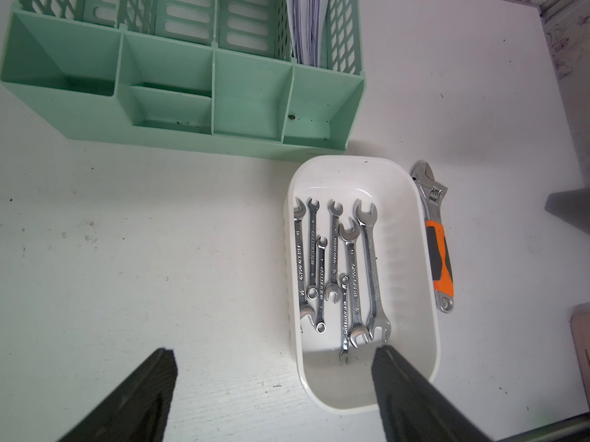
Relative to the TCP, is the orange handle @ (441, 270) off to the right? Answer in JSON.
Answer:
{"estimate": true}
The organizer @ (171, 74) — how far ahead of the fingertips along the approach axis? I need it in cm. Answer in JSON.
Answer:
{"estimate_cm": 24.6}
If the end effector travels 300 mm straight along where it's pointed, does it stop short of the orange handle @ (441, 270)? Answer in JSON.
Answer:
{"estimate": false}
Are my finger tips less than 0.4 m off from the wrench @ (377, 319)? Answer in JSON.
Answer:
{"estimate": true}
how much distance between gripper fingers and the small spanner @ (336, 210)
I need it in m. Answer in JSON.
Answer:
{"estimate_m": 0.257}
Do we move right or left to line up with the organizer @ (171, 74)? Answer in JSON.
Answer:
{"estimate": "left"}
